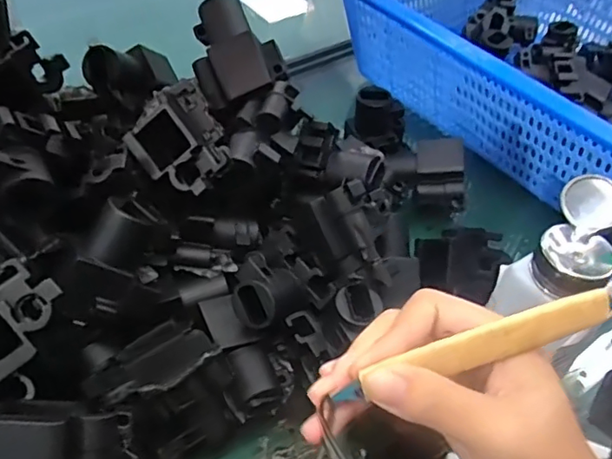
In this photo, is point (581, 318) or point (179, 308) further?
point (179, 308)

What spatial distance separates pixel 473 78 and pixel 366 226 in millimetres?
205

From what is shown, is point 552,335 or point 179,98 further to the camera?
point 179,98

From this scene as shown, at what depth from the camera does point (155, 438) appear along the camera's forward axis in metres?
0.329

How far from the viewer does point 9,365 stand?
269 mm

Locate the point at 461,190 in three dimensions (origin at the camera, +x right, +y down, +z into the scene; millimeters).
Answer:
(129, -31, 457)

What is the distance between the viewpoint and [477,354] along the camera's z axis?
204 millimetres

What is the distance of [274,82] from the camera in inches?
15.67

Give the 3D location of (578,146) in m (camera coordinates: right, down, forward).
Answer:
(0.203, -0.062, 0.408)

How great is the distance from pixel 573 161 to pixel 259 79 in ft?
0.795

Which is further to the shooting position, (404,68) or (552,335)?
(404,68)

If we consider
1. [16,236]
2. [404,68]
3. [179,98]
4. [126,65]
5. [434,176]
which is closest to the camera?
[16,236]

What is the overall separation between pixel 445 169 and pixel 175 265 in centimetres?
22.6

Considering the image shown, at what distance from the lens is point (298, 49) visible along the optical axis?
4.195ft

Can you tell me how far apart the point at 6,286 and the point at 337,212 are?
0.176 metres

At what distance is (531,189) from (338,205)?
0.228 meters

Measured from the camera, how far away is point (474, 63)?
1.483 ft

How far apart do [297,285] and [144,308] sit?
0.094 meters

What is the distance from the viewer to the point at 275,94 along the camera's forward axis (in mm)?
388

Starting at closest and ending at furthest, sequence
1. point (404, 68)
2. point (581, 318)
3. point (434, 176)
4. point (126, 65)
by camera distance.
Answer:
1. point (581, 318)
2. point (126, 65)
3. point (434, 176)
4. point (404, 68)

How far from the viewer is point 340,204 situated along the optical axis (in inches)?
13.37

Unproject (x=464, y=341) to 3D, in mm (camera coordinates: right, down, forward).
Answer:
(60, 42, 203)

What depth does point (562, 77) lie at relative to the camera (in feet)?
1.565
